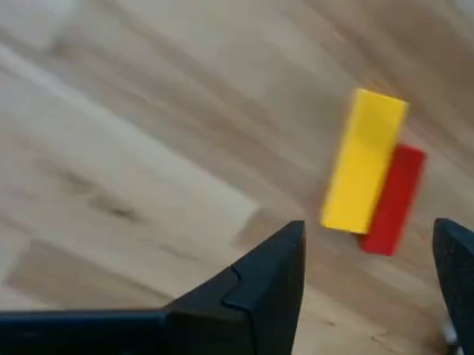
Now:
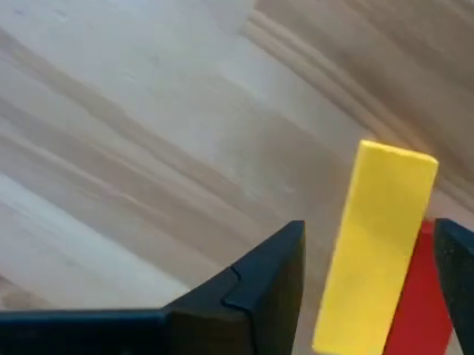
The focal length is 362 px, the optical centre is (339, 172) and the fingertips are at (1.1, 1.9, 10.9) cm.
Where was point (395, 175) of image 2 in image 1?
[379, 111]
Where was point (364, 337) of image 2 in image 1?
[356, 214]
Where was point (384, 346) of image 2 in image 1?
[371, 221]
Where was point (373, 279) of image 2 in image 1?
[363, 176]
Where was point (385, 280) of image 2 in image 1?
[370, 176]
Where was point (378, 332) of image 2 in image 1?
[366, 210]
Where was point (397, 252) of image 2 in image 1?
[378, 158]
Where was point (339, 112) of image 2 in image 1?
[344, 70]
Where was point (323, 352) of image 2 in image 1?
[329, 226]
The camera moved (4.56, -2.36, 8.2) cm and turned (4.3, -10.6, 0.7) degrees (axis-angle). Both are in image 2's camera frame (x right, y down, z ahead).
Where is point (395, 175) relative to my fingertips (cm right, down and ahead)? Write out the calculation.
Match in image 1: (379, 111)
Lens distortion: small
Corrected for the turn = (379, 111) rotated by (-4.3, 10.6, -0.7) degrees = (448, 136)
Disparity in x = 448 - 395 = 53 px
Pixels from centre = 448 - 339 = 109 px
Depth = (focal length * move right - pixels from centre * move ahead) / disparity = (362 * 4.56 - 109 * 8.2) / 53 = (1650.72 - 893.8) / 53 = 756.92 / 53 = 14.3 cm
Right of the camera = (x - centre x) * depth / focal length = (395 - 339) * 14.3 / 362 = 2.2 cm
Down from the camera = (y - centre y) * depth / focal length = (175 - 172) * 14.3 / 362 = 0.1 cm
Offset = (right, down, depth) - fingertips = (2.2, 0.1, 14.3) - (1.1, 1.9, 10.9) = (1.1, -1.8, 3.4) cm
Between the fingers? no
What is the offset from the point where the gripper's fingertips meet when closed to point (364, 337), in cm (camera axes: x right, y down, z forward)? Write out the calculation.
Match in image 1: (356, 214)
Lens distortion: small
Corrected for the turn = (356, 214) rotated by (-4.3, 10.6, -0.7) degrees = (426, 243)
Disparity in y = 243 - 337 = -94 px
Pixels from centre = 243 - 172 = 71 px
Depth = (focal length * move down - pixels from centre * move ahead) / disparity = (362 * (-2.36) - 71 * 8.2) / (-94) = (-854.32 - 582.2) / (-94) = -1436.52 / (-94) = 15.3 cm
Right of the camera = (x - centre x) * depth / focal length = (364 - 339) * 15.3 / 362 = 1.1 cm
Down from the camera = (y - centre y) * depth / focal length = (337 - 172) * 15.3 / 362 = 7.0 cm
Offset = (right, down, depth) - fingertips = (1.1, 7.0, 15.3) - (1.1, 1.9, 10.9) = (0.0, 5.1, 4.4) cm
Between the fingers? no
